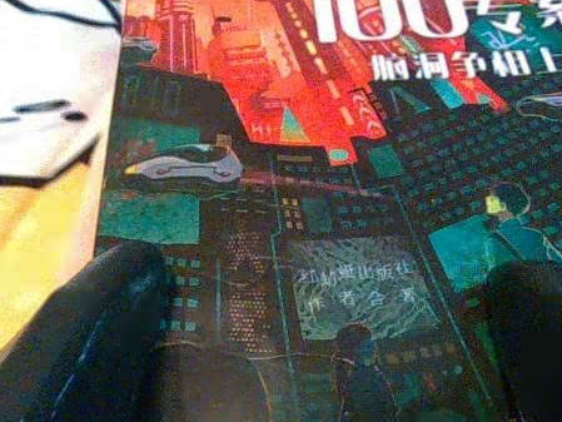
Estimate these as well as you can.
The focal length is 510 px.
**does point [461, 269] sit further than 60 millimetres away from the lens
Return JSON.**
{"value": true}

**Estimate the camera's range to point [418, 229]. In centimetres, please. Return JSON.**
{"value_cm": 11}

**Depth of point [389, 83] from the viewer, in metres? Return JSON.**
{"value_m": 0.13}

